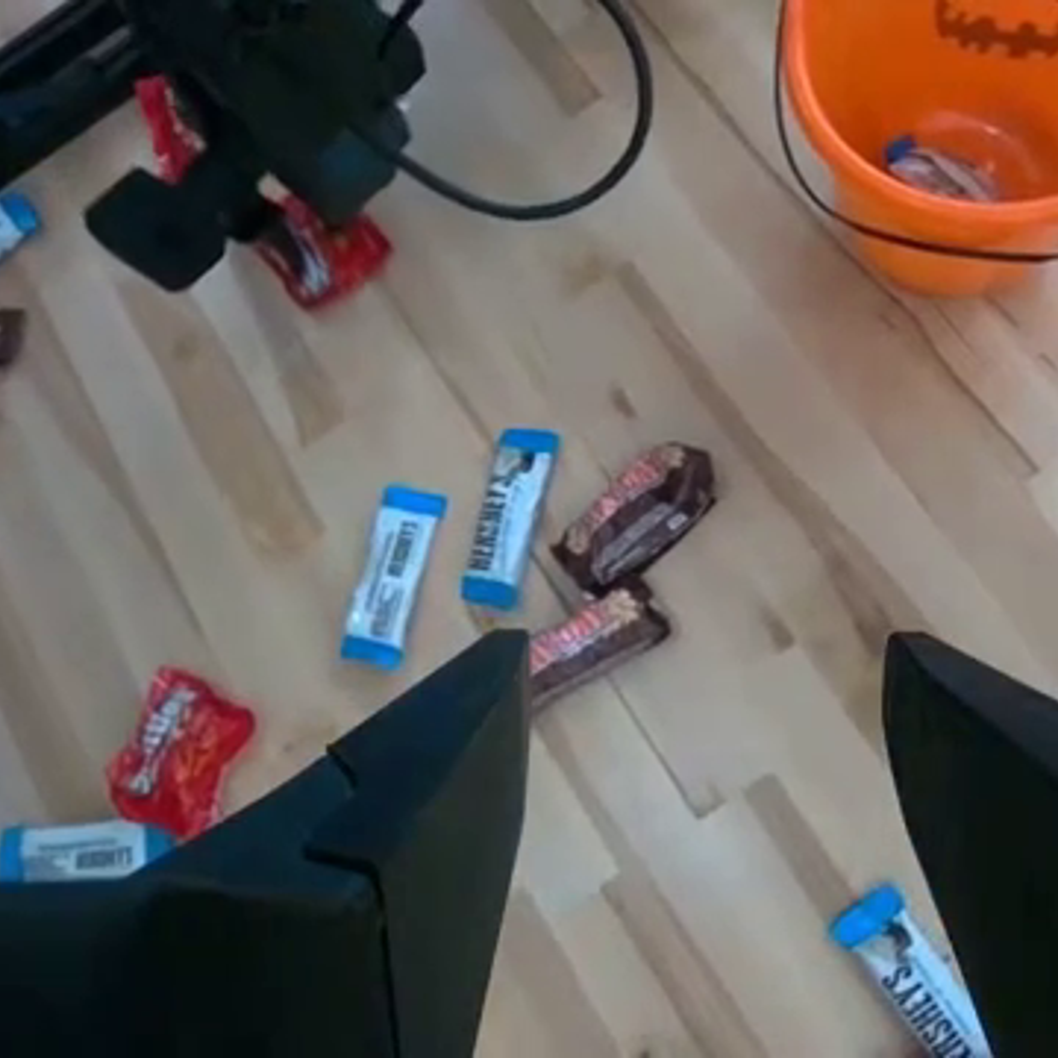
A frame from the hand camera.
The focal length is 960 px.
[INFO] object width the red packet located at <192, 733>: 5.3 centimetres
[INFO] the red packet located at <192, 733> depth from viewpoint: 48.8 centimetres
